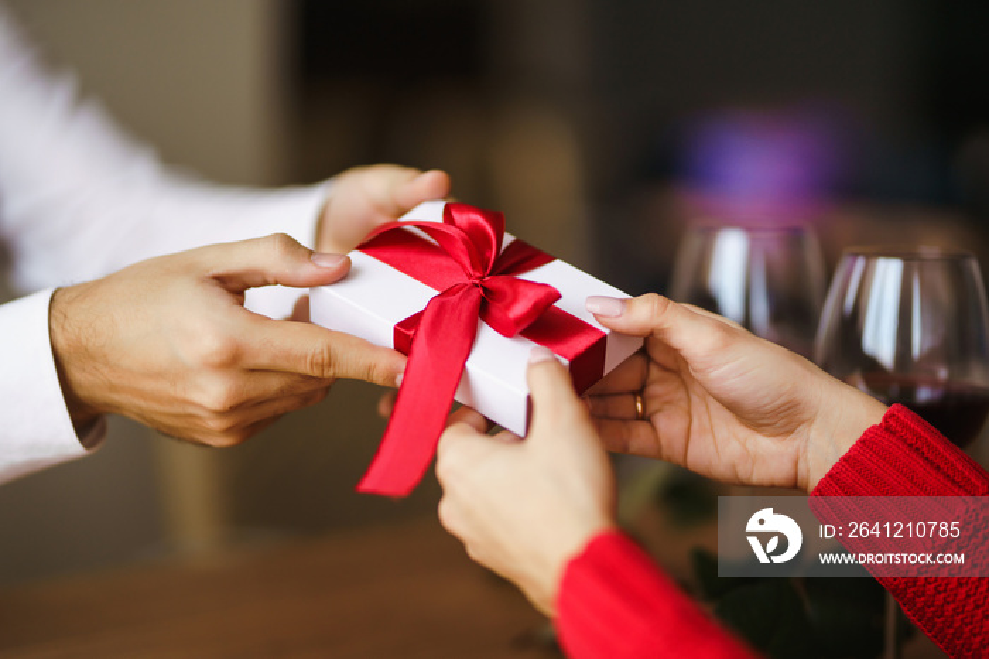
### Looking at the gift box located at (462,323), how wide is it in cm?
The gift box located at (462,323) measures 12.6 centimetres across.

### Length of the white gift box located at (490,351) (longest side) in cm?
The estimated length of the white gift box located at (490,351) is 14.6 centimetres.

### how far is the wine glass located at (755,279) from the red ribbon located at (457,327) in real life
I need it in cm.
The distance from the red ribbon located at (457,327) to the wine glass located at (755,279) is 21.0 centimetres.

### Nearer to camera: the wine glass located at (755,279), or the red ribbon?
When the wine glass located at (755,279) and the red ribbon are compared by distance to the camera, the closer is the red ribbon.

### Checking: how far is the gift box located at (462,323) from my camera right now in cm?
Seen from the camera, the gift box located at (462,323) lies at a depth of 46.7 centimetres.

### Looking at this photo, what's the depth of the white gift box located at (490,351) in cm?
As far as I can tell, the white gift box located at (490,351) is 46.4 centimetres from the camera.

